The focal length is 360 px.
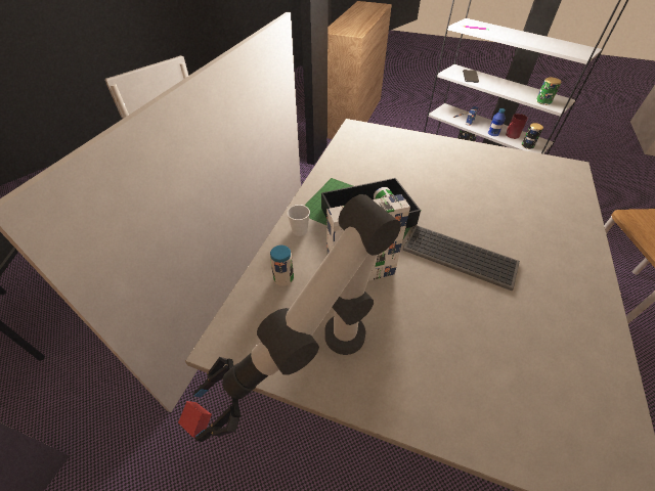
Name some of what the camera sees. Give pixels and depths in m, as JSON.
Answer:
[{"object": "cup", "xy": [299, 224], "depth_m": 1.216}, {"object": "keyboard", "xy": [463, 257], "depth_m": 1.184}, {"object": "block", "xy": [193, 418], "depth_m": 0.765}, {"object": "jar", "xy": [281, 265], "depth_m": 1.040}]

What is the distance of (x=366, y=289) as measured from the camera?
3.648ft

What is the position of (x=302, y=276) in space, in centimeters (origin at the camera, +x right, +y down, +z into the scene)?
(-8.0, 10.0, 114.6)

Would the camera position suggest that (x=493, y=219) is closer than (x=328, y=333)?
No

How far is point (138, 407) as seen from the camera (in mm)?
1507

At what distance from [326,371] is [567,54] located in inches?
68.75

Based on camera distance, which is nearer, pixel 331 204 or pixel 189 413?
pixel 189 413

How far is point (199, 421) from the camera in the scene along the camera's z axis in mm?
752

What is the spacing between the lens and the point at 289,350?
64.1 cm

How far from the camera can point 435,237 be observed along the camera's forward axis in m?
1.248

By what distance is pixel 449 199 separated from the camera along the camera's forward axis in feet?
4.626

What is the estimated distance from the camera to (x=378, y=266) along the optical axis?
109.3 cm

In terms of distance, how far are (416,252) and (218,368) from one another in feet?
2.352

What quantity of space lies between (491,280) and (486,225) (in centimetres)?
27.2

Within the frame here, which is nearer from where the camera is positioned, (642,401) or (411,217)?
(642,401)

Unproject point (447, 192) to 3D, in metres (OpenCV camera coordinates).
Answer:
(0.482, -0.211, 1.440)

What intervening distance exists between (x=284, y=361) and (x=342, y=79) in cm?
240.5

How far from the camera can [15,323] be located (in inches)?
69.90
